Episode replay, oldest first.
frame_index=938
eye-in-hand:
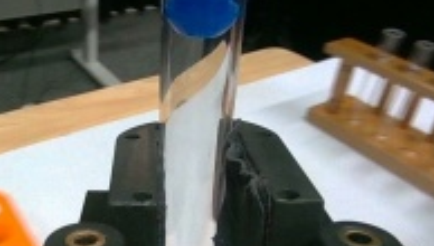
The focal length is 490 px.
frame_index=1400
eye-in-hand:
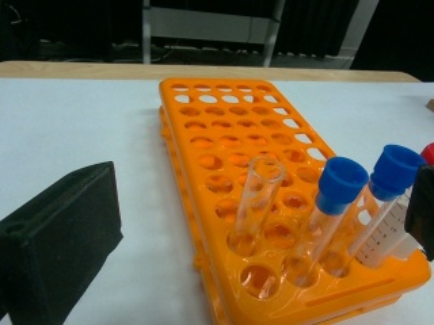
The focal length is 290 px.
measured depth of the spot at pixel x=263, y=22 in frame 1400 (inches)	69.5
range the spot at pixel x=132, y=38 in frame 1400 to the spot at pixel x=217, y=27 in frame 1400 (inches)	25.3
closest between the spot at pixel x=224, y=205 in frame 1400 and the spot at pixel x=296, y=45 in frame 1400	spot at pixel x=224, y=205 in frame 1400
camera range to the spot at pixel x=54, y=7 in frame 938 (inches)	70.2
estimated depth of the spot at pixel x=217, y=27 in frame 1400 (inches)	67.3
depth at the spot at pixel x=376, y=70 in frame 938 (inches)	17.7
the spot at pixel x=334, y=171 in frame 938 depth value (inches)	17.7
